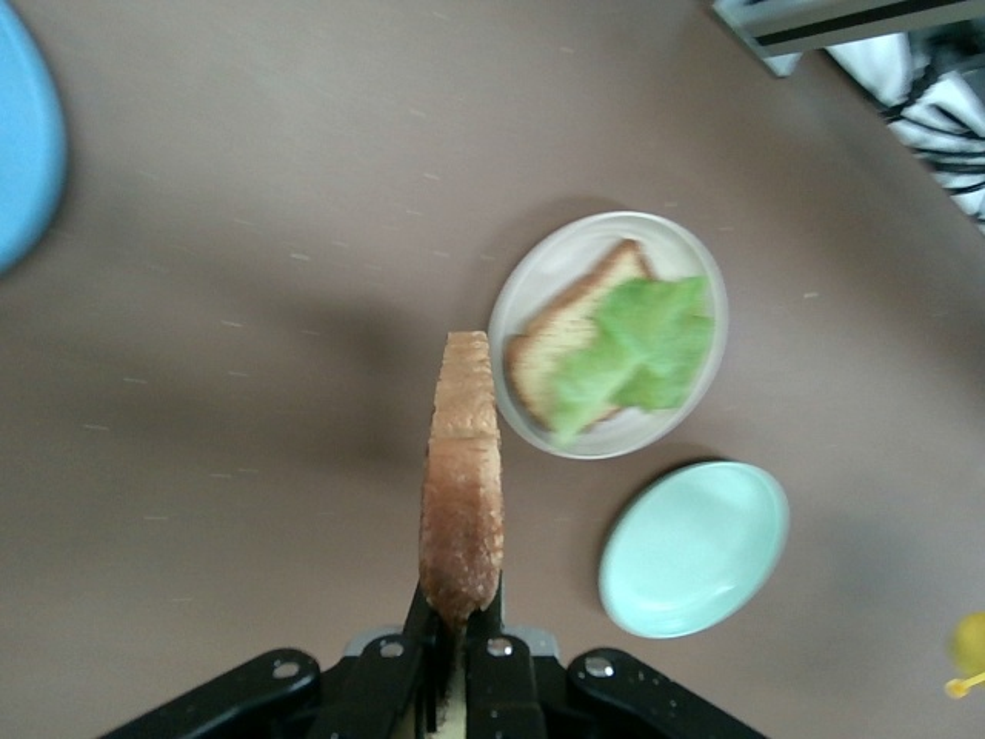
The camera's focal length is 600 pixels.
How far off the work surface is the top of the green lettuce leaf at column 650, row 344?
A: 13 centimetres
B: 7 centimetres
B
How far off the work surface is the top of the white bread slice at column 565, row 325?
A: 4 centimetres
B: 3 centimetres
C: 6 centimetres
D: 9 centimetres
B
